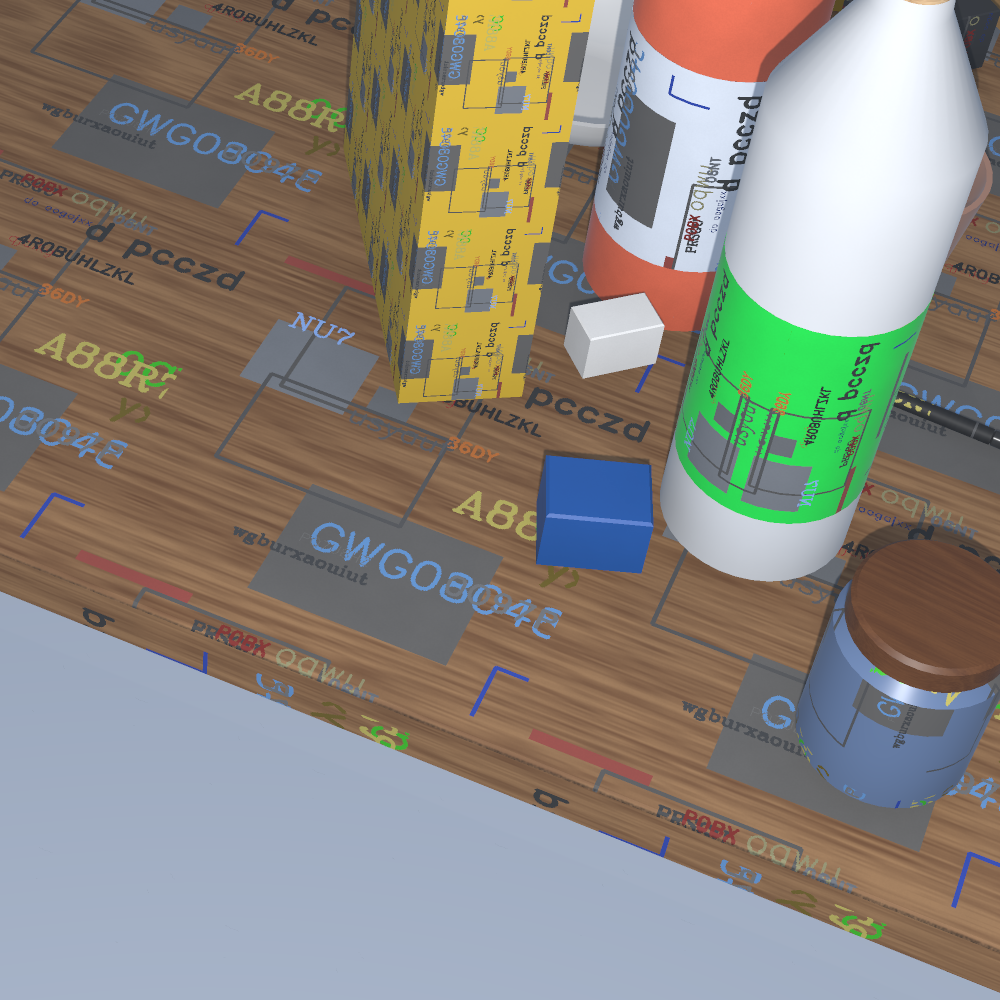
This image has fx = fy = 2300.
**What's the distance from my viewpoint to the block located at (594, 514)? No need to be exact.**
999 mm

**How long would a straight line from the surface at (53, 983) to the jar located at (904, 675) be? No need to be exact.**
1011 mm

**If I'm looking through this camera, how far away is the jar located at (904, 675)? No need to be exact.**
894 mm

**The surface at (229, 887) is how far from the camera? No need to be exact.**
1799 mm

**distance the block located at (594, 514) and the surface at (952, 169)
No need to be exact.**
228 mm

